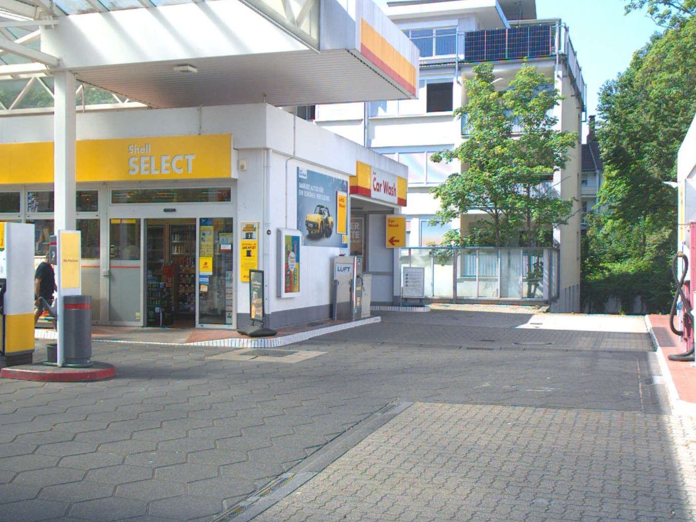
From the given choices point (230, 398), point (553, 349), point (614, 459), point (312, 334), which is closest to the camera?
point (614, 459)

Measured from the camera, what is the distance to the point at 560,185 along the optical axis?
3146cm

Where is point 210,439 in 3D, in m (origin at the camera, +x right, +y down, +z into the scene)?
(-1.23, 1.53, 7.28)

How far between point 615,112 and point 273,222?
29966 millimetres

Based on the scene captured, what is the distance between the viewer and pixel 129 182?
16.7m

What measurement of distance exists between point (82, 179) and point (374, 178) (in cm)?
797

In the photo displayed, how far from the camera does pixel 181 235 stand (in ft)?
69.8

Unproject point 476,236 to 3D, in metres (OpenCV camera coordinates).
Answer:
(4.86, -0.89, 30.36)

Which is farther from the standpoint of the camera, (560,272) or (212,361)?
(560,272)

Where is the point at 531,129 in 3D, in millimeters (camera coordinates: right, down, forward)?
(6562, -4485, 28758)

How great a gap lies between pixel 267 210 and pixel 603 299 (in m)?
29.4

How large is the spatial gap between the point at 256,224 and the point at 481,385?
22.5 feet

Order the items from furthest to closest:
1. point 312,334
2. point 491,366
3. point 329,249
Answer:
point 329,249 → point 312,334 → point 491,366

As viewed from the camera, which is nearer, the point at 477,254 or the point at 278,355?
the point at 278,355

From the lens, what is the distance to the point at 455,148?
108 ft

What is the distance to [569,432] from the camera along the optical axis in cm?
742

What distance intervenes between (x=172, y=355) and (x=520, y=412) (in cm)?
666

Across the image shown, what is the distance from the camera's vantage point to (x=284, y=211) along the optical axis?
16673mm

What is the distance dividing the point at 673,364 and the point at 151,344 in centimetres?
891

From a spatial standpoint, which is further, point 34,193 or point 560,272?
point 560,272

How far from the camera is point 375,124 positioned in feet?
112

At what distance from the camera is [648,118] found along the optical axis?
3974 cm

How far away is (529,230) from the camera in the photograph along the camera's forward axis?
2939 cm
